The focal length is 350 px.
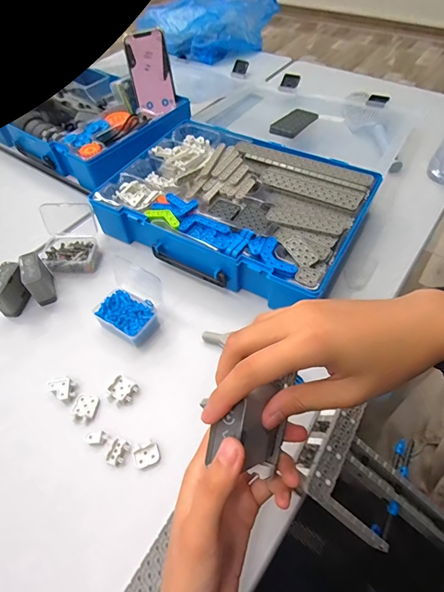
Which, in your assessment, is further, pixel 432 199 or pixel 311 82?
pixel 311 82

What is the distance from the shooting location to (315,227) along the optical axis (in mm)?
467

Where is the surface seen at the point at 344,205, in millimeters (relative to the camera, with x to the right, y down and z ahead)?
(172, -128, 499)

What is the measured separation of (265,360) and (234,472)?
6.8cm

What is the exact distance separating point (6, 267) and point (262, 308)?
1.131 feet

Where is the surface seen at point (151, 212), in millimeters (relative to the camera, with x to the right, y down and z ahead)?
(-98, -117, 492)

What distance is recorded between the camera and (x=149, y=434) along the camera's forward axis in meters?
0.378

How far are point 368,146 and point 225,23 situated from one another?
0.532 metres

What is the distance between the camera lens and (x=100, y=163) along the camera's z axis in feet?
1.913

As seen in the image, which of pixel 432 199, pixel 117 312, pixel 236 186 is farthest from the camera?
pixel 432 199

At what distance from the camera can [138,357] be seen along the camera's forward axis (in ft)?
1.439

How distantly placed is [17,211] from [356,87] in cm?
71.7

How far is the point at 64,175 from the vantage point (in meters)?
0.652

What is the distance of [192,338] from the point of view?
44.9cm

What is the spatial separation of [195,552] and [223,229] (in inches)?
14.18

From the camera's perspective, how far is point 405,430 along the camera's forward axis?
0.482 m

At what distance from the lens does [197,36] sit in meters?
0.898

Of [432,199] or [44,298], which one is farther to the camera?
[432,199]

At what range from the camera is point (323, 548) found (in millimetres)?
435

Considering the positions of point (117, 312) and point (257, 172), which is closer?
point (117, 312)

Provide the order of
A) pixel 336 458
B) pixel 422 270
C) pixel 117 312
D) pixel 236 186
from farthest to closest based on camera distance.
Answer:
pixel 422 270, pixel 236 186, pixel 117 312, pixel 336 458

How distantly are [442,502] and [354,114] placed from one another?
67.4 cm

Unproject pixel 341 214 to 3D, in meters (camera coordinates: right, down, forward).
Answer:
(0.170, -0.115, 0.501)
